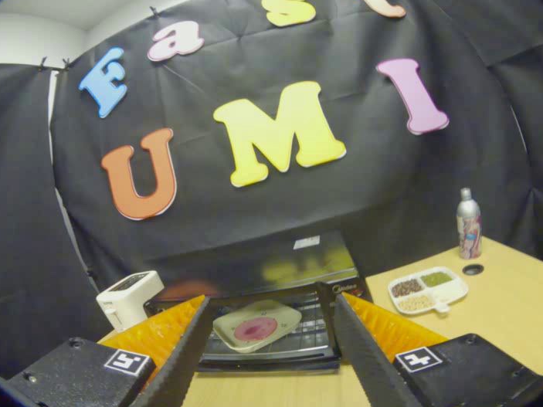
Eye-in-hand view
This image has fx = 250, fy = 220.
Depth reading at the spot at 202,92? 695 millimeters
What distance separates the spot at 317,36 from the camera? 630 millimeters
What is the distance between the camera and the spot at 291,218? 692 millimeters
